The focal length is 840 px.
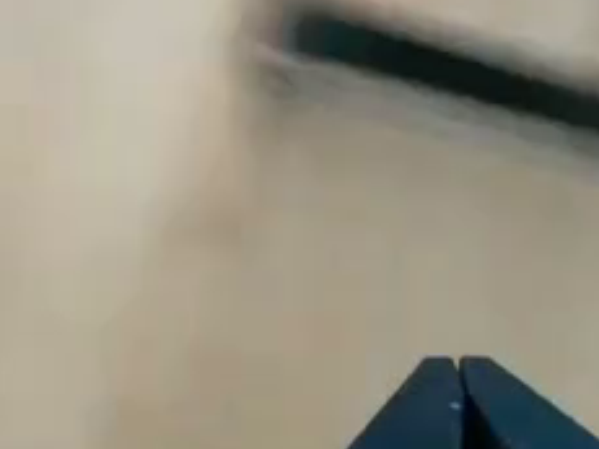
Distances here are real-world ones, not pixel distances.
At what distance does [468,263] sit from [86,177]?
141 mm

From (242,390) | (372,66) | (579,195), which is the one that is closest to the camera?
(372,66)

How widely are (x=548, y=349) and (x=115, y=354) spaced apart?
0.511ft

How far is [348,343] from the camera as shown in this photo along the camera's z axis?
30.0cm

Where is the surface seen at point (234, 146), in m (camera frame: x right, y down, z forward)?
(-0.023, -0.028, 0.311)

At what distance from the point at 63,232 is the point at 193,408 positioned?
7.6cm

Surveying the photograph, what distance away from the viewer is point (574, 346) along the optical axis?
1.003 ft

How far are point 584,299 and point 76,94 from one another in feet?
0.663

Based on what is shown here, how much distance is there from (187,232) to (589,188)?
6.06 inches

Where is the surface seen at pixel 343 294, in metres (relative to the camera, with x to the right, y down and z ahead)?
(0.017, 0.025, 0.303)

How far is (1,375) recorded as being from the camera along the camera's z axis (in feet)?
0.950

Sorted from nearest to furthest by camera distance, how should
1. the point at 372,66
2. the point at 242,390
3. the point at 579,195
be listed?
the point at 372,66, the point at 242,390, the point at 579,195

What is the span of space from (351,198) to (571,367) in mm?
103

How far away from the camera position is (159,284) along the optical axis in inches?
11.78

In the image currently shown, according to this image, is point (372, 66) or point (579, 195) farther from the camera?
point (579, 195)

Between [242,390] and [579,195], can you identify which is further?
[579,195]

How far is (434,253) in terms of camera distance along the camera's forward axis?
1.014 feet

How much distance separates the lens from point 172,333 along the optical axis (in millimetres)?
296

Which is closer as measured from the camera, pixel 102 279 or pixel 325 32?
pixel 325 32

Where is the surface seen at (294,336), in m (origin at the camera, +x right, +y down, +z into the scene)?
(-0.001, 0.040, 0.299)

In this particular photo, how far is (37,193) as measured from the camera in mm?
303

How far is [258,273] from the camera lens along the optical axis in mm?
302

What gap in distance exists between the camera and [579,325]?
0.307 metres
